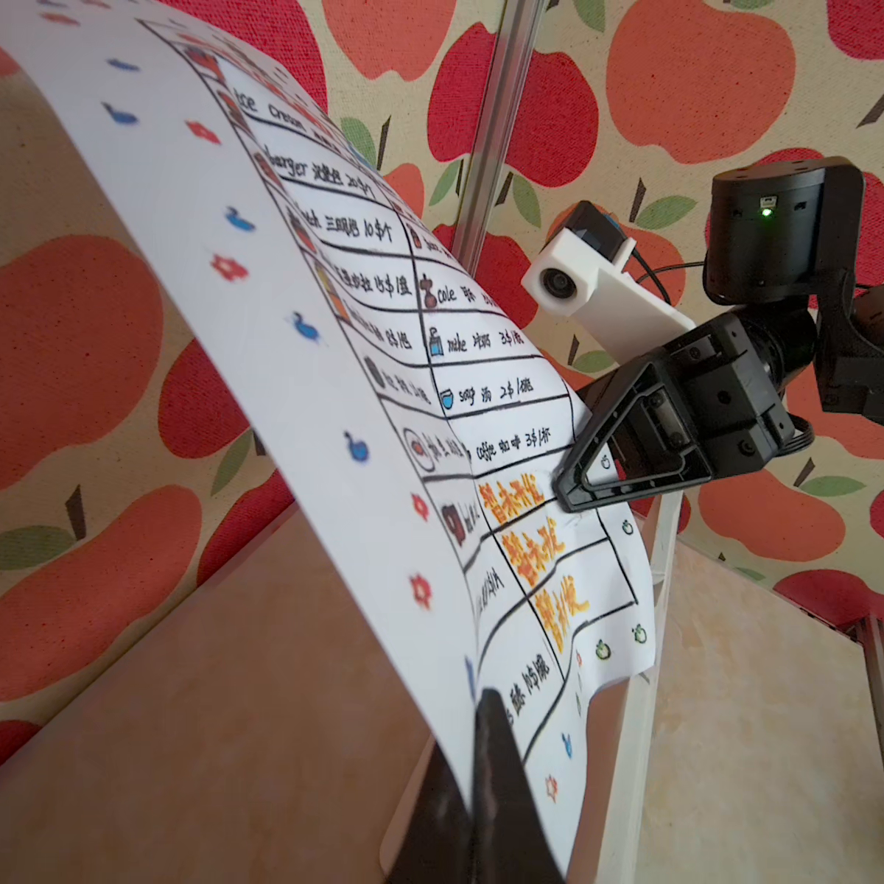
[request] How should the jaws travel relative to themselves to get to the hand-drawn menu at (x=471, y=609) in centimetres?
[reply] 0.1 centimetres to the left / 1.7 centimetres up / 0.8 centimetres forward
